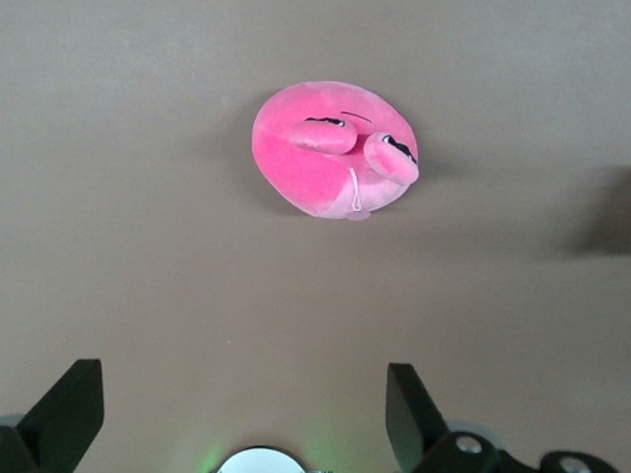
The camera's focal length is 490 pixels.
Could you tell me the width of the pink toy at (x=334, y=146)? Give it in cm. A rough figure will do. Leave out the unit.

17

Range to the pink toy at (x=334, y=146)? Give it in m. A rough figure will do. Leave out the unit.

0.43

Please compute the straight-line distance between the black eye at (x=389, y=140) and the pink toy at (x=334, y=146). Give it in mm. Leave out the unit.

60

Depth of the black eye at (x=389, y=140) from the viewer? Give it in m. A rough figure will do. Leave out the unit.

0.46

